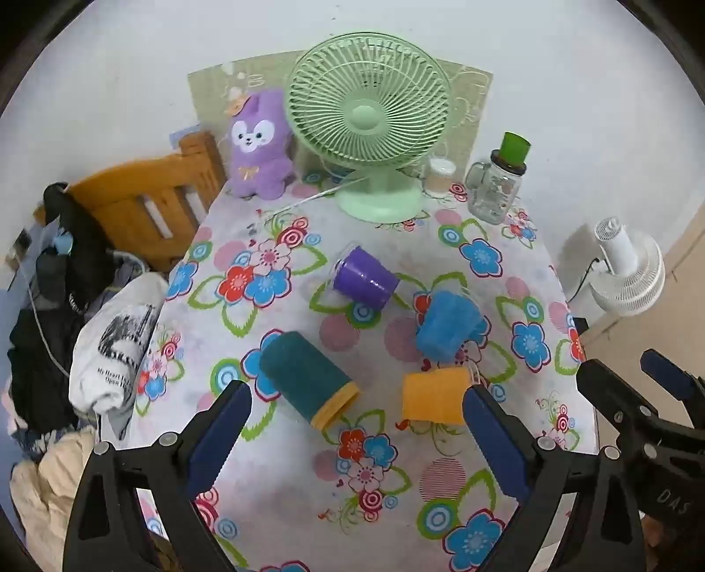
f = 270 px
Out of the spot at pixel (x=337, y=394) and the spot at pixel (x=526, y=484), closest to the camera is the spot at pixel (x=526, y=484).
The spot at pixel (x=301, y=512) is at a depth of 240 millimeters.
Measured from the camera, the spot at pixel (x=150, y=412) is 283 millimeters away.
The range from the camera to the spot at pixel (x=318, y=423) is 256 millimeters.
The camera sees the spot at pixel (x=380, y=511) at a depth of 243 millimeters.
In this image, the depth of the spot at pixel (x=430, y=409) is roughly 262 millimeters.
